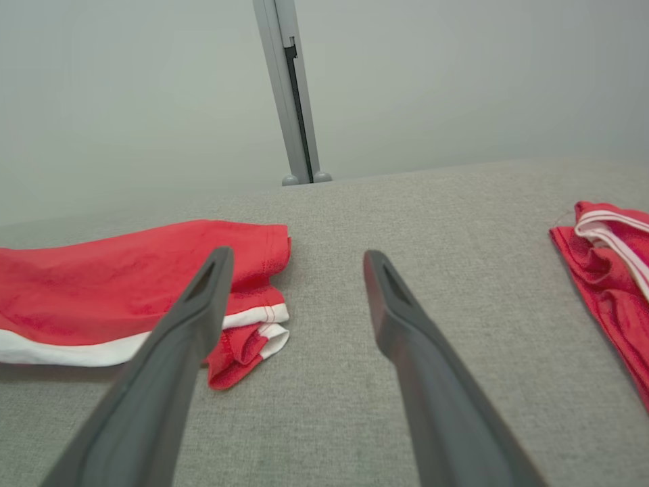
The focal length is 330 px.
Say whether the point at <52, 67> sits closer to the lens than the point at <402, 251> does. no
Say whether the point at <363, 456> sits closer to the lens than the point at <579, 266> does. yes
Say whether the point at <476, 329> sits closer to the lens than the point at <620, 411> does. no
